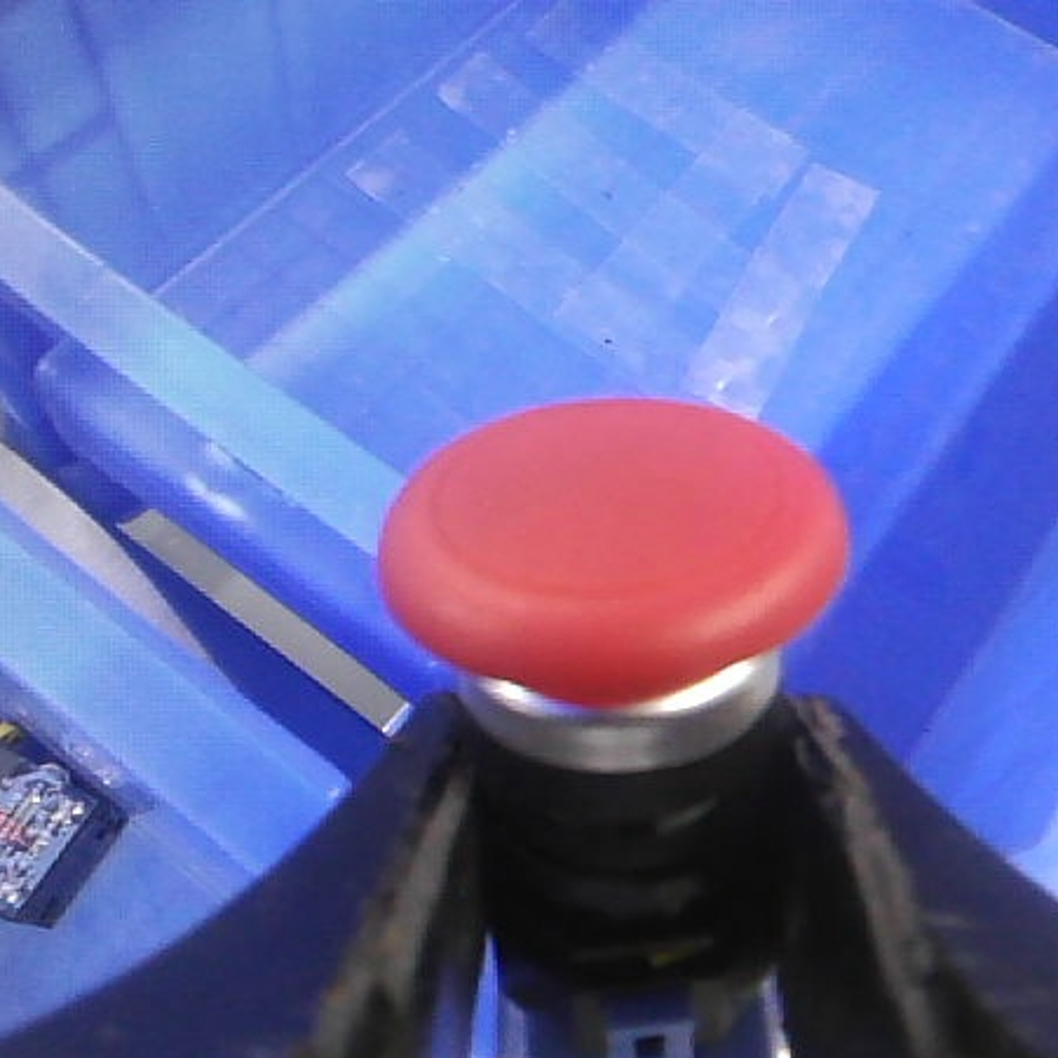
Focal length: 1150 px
In reality, the red button is 1.5 inches wide.
Looking at the box and the red button, what sits nearer the lens is the red button.
